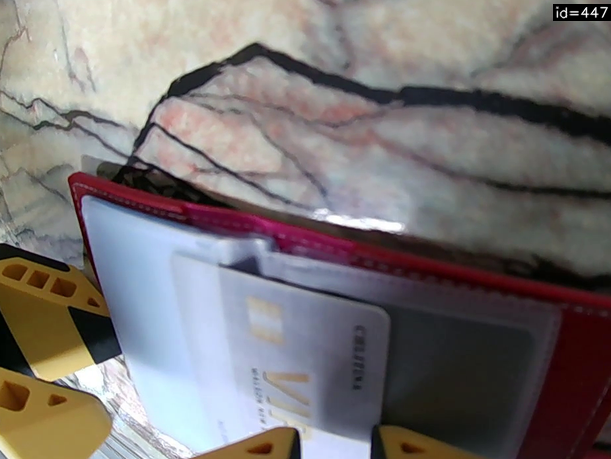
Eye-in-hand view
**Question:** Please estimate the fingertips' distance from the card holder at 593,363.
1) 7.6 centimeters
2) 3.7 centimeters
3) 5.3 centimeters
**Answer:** 3

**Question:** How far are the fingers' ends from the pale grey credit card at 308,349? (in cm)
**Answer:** 1.7 centimeters

